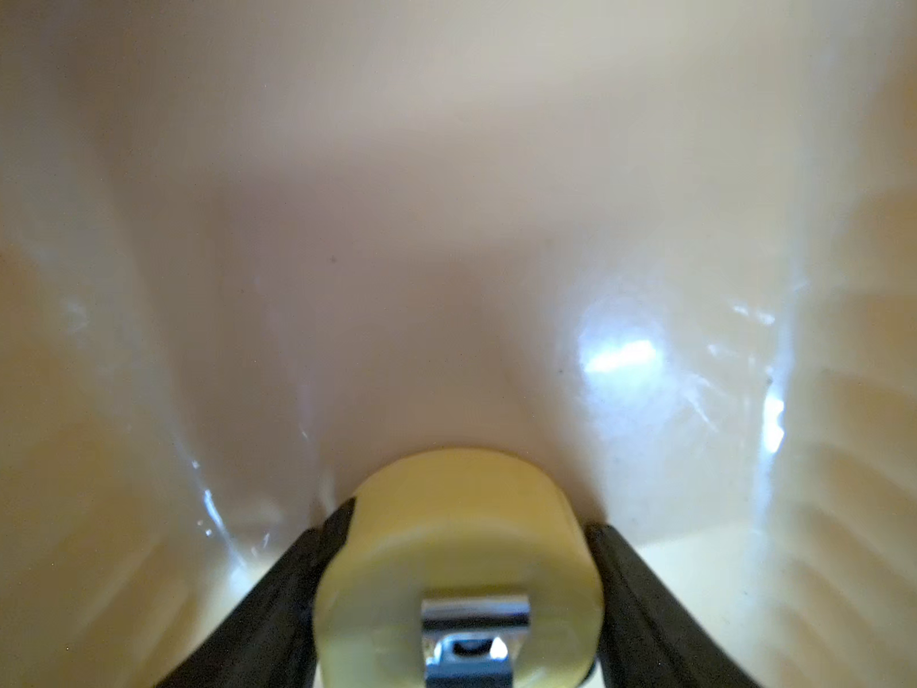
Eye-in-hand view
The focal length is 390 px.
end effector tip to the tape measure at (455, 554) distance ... 0.03 metres
